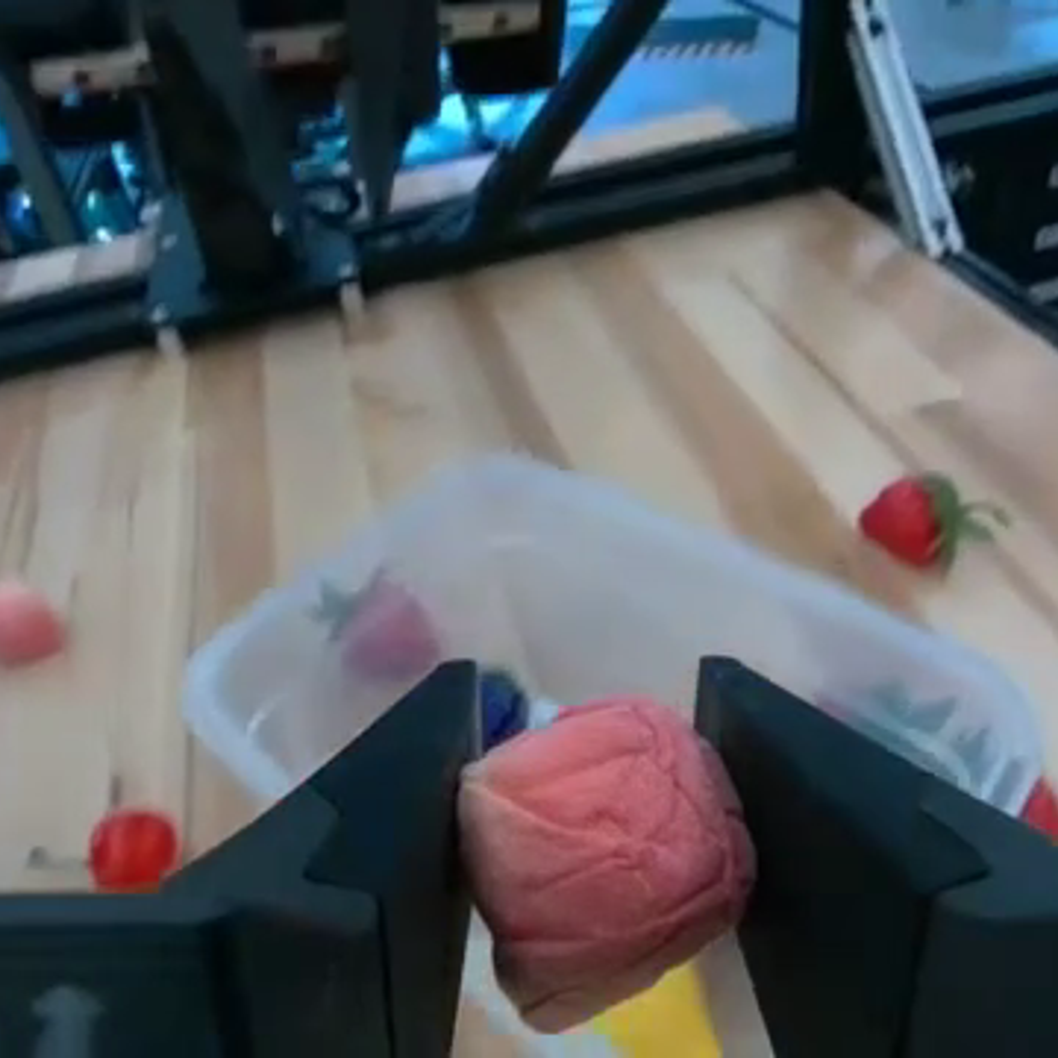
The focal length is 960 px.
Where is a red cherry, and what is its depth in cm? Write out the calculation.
Position in the image: (130, 839)
Endpoints: (89, 850), (177, 850)
Apparent size = 177 - 89 = 88 px
Actual size: about 2.5 cm
Depth = focal length * actual size / apparent size = 960 * 2.5 / 88 = 27.3 cm
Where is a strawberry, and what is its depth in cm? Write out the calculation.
Position in the image: (921, 518)
Endpoints: (903, 562), (955, 488)
Apparent size = sqrt((955 - 903)^2 + (562 - 488)^2) = 90 px
Actual size: about 3.1 cm
Depth = focal length * actual size / apparent size = 960 * 3.1 / 90 = 33.1 cm
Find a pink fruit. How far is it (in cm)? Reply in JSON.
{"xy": [13, 615], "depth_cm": 36.0}
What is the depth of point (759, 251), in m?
0.547
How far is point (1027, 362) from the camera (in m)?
0.430
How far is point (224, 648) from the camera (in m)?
0.238
